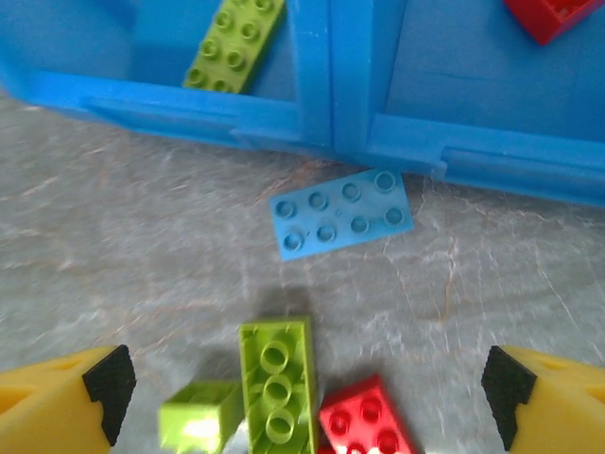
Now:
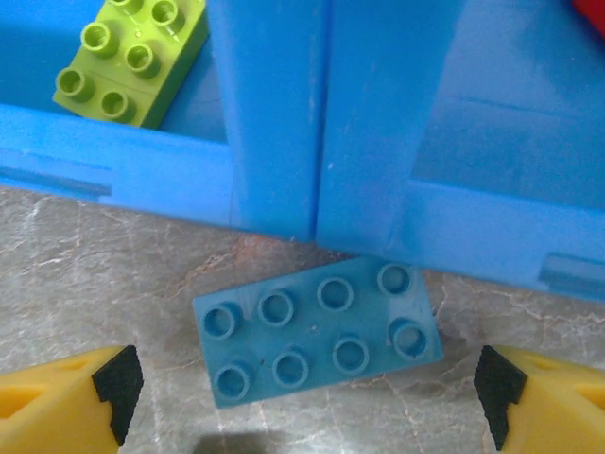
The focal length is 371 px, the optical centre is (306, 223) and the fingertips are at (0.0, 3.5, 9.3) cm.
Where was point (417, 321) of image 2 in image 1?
[398, 205]
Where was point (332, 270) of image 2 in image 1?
[348, 178]
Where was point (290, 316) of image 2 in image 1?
[324, 204]
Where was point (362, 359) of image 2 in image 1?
[365, 227]
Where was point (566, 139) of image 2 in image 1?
[504, 97]
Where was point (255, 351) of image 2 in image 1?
[305, 225]
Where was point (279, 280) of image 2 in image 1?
[318, 186]
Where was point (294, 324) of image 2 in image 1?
[327, 209]
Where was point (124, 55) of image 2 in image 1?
[224, 58]
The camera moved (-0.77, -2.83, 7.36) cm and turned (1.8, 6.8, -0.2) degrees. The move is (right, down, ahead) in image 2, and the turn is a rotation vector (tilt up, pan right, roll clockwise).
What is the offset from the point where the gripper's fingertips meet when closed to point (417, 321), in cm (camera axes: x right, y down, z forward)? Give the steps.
Same point in image 1: (398, 205)
Lens distortion: small
Corrected for the turn = (398, 205) rotated by (-1.8, -6.8, 0.2) degrees = (352, 217)
Disparity in y = 217 - 321 = -104 px
Pixels from centre = 217 - 223 = -6 px
Depth = (focal length * move down - pixels from centre * move ahead) / disparity = (371 * (-2.83) - (-6) * 7.36) / (-104) = (-1049.93 - (-44.16)) / (-104) = -1005.77 / (-104) = 9.7 cm
Right of the camera = (x - centre x) * depth / focal length = (417 - 306) * 9.7 / 371 = 2.9 cm
Down from the camera = (y - centre y) * depth / focal length = (321 - 223) * 9.7 / 371 = 2.6 cm
Offset = (right, down, depth) - fingertips = (2.9, 2.6, 9.7) - (0.0, 3.5, 9.3) = (2.9, -0.9, 0.4) cm
Would closing now pinch that exact spot? maybe
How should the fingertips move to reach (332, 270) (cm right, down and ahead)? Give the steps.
Same point in image 1: (348, 178)
Lens distortion: small
Corrected for the turn = (348, 178) rotated by (-1.8, -6.8, 0.2) degrees = (304, 190)
Disparity in y = 190 - 270 = -80 px
Pixels from centre = 190 - 223 = -33 px
Depth = (focal length * move down - pixels from centre * move ahead) / disparity = (371 * (-2.83) - (-33) * 7.36) / (-80) = (-1049.93 - (-242.88)) / (-80) = -807.05 / (-80) = 10.1 cm
Right of the camera = (x - centre x) * depth / focal length = (332 - 306) * 10.1 / 371 = 0.7 cm
Down from the camera = (y - centre y) * depth / focal length = (270 - 223) * 10.1 / 371 = 1.3 cm
Offset = (right, down, depth) - fingertips = (0.7, 1.3, 10.1) - (0.0, 3.5, 9.3) = (0.7, -2.2, 0.8) cm
Would closing now pinch that exact spot? no
